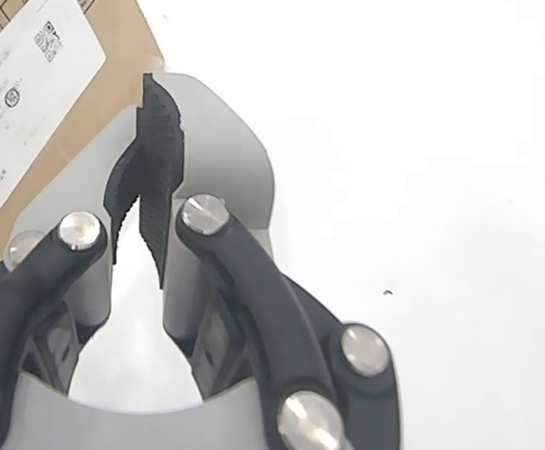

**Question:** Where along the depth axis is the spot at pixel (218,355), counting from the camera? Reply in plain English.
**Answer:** The spot at pixel (218,355) is at a depth of 9.0 centimeters.

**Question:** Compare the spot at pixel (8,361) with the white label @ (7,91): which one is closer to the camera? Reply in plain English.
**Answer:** In the depth comparison of the spot at pixel (8,361) and the white label @ (7,91), the closer one is the spot at pixel (8,361).

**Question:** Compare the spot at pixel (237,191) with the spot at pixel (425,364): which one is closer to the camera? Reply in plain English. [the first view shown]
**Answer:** Between the spot at pixel (237,191) and the spot at pixel (425,364), the one closer to the camera is the spot at pixel (237,191).

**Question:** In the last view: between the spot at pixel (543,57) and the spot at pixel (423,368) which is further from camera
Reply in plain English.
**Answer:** Between the spot at pixel (543,57) and the spot at pixel (423,368), the one lying at greater depth is the spot at pixel (543,57).

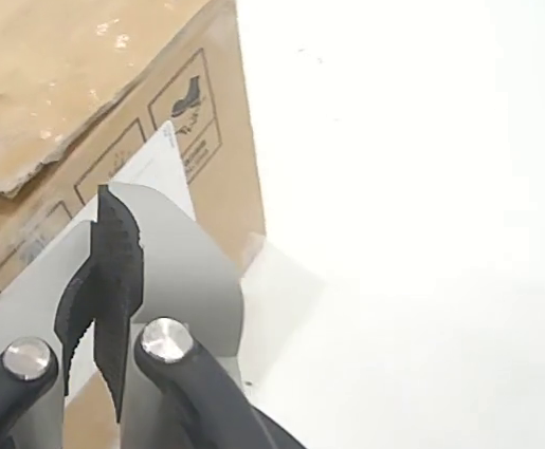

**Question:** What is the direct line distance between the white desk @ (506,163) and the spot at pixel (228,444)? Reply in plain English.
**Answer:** The real-world distance between the white desk @ (506,163) and the spot at pixel (228,444) is approximately 30.1 centimeters.

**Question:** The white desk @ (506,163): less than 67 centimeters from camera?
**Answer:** yes

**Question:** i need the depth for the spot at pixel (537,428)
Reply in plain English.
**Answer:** From the viewpoint of this photo, the spot at pixel (537,428) is 24.8 centimeters away.

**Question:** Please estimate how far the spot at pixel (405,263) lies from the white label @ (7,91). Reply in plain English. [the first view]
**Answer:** The distance from the spot at pixel (405,263) to the white label @ (7,91) is 22.8 centimeters.

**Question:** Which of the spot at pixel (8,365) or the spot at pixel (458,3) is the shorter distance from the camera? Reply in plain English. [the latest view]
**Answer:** The nearer to the camera, of the spot at pixel (8,365) and the spot at pixel (458,3), is the spot at pixel (8,365).

